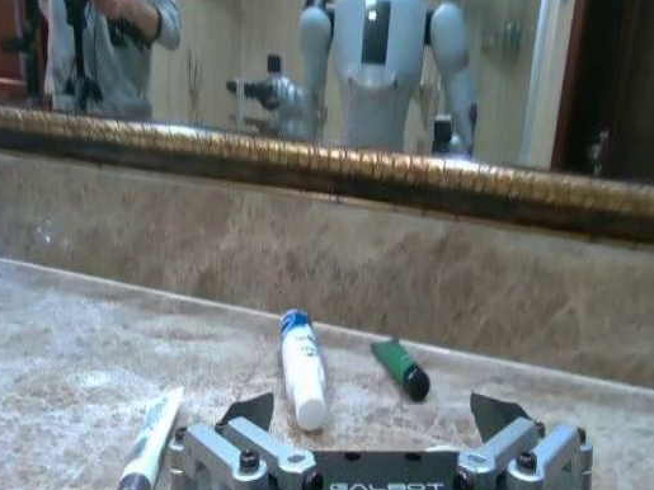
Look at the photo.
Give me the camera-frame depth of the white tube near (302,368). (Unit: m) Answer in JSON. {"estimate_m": 0.389}
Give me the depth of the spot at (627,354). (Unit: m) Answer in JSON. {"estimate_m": 0.459}
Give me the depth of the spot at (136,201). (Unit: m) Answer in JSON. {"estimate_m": 0.597}
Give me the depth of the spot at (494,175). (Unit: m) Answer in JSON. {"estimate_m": 0.456}
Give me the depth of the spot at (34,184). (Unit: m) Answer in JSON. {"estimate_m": 0.637}
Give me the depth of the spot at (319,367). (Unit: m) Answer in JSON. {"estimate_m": 0.395}
